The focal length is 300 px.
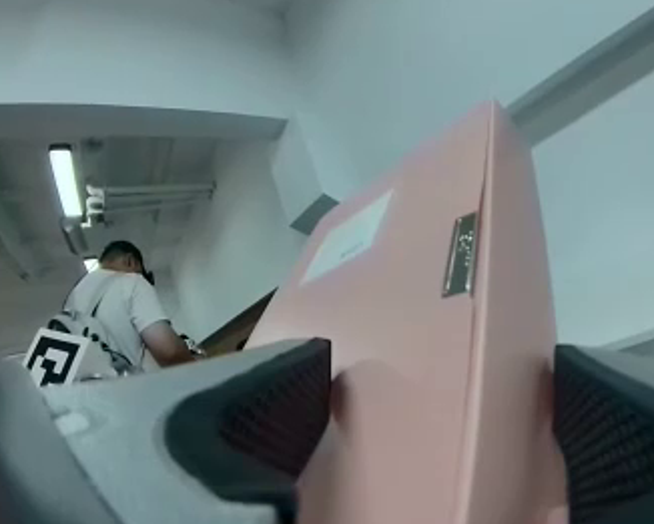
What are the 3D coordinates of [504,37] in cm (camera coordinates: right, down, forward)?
(63.1, -86.4, 81.3)

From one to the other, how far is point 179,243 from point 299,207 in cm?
460.2

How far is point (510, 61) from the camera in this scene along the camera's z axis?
0.825m

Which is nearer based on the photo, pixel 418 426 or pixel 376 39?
pixel 418 426

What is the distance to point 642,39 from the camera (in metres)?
0.490

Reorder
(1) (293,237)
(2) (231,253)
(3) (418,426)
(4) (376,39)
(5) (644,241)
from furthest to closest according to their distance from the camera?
(2) (231,253), (1) (293,237), (4) (376,39), (5) (644,241), (3) (418,426)

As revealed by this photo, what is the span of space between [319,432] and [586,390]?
0.265 feet

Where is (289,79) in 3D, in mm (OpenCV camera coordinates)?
(-317, -1196, 1879)

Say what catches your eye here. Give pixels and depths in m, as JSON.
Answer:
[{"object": "pink folder", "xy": [436, 424], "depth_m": 0.069}]

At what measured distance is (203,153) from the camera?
3.540 meters

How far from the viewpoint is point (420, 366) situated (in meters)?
0.086

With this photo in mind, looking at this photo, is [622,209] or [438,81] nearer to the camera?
[622,209]

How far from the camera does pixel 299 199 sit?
70.69 inches

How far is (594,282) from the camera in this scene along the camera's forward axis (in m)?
0.858

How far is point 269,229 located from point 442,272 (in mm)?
2675

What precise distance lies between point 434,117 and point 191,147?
10.051ft

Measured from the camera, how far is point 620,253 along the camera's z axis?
31.27 inches

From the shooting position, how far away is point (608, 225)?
0.810 metres
